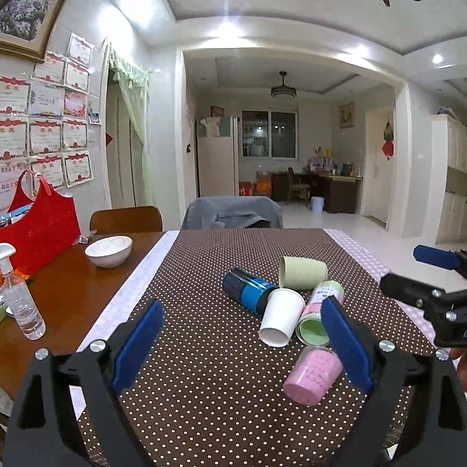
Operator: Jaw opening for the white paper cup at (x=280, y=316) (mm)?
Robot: 59mm
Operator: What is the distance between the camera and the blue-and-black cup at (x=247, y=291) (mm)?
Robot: 414mm
